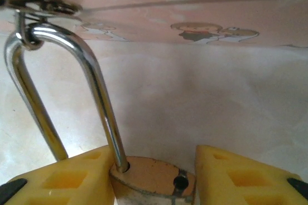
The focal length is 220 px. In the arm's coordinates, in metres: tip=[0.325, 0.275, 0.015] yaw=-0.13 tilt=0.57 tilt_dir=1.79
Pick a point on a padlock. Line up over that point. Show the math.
Padlock: pixel (150, 178)
Spot straight below the gripper: (157, 156)
Error right in the image ≈ 0.000 m
Error up in the image ≈ -0.005 m
Image right, in the arm's axes = (cos(yaw), sin(yaw)) = (cos(-0.13), sin(-0.13)) = (0.992, -0.130)
Image up, in the arm's axes = (-sin(yaw), cos(yaw)) = (0.130, 0.992)
Move = error right · image right + error up · image up = 0.000 · (0.992, -0.130) + (-0.005) · (0.130, 0.992) = (-0.001, -0.005) m
New position = tip + move = (0.325, 0.275) + (-0.001, -0.005) = (0.324, 0.270) m
Length of the move = √((-0.001)² + (-0.005)²) = 0.005 m
Already lined up (within 0.02 m)? 0.005 < 0.02, so yes
